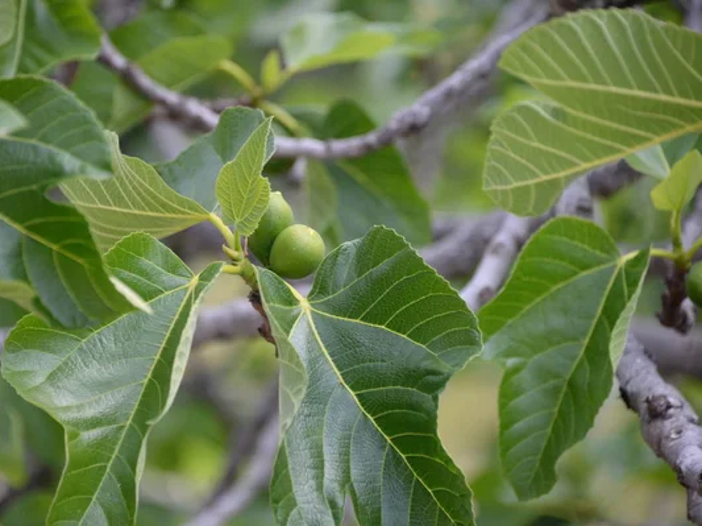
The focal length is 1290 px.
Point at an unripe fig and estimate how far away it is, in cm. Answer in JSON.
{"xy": [270, 227], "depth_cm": 52.4}
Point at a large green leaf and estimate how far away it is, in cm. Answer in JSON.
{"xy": [559, 344], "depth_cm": 57.0}
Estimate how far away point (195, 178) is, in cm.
55.3
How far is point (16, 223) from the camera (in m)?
0.470
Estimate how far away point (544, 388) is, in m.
0.568
